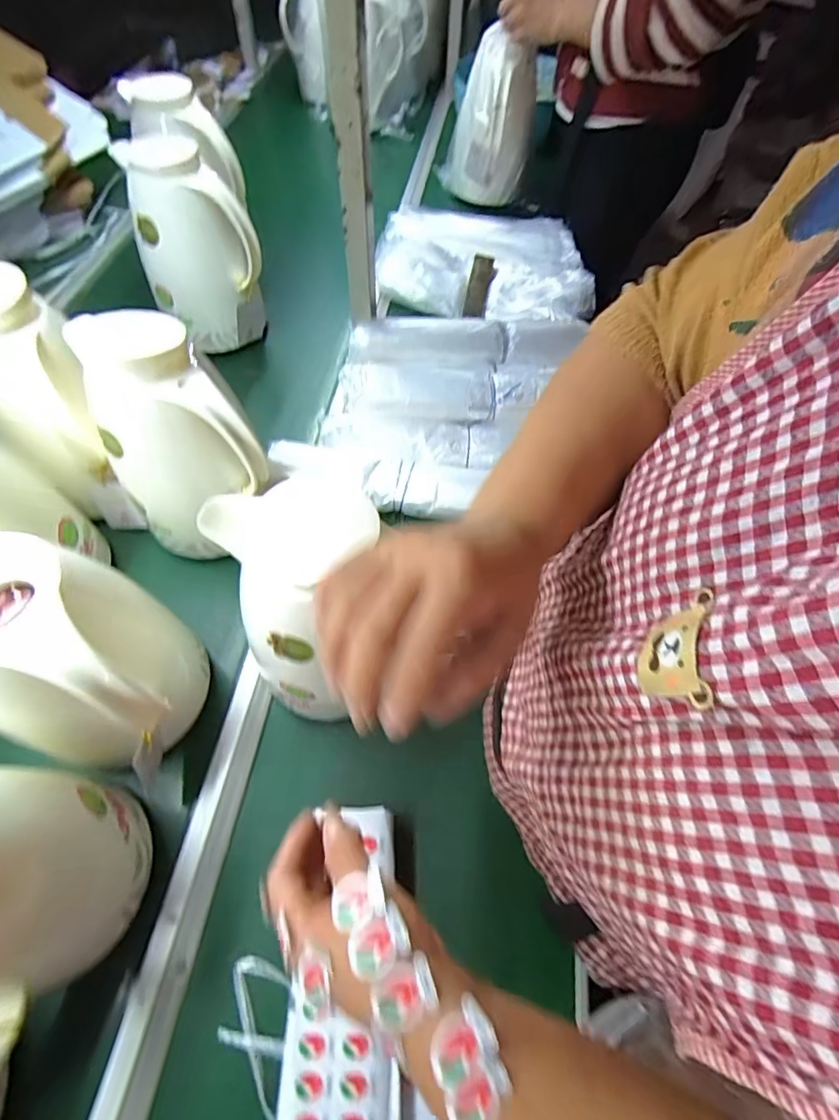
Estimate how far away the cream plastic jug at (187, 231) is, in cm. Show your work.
Opposite edges: (165, 134), (229, 353)
True size ≈ 34.4 cm
Size in pixels = √((229 - 165)² + (353 - 134)²) = 228 px
Focal length ≈ 500 px
Distance from the camera = focal length × true size / size in pixels = 500 × 34.4 / 228 = 75.4 cm
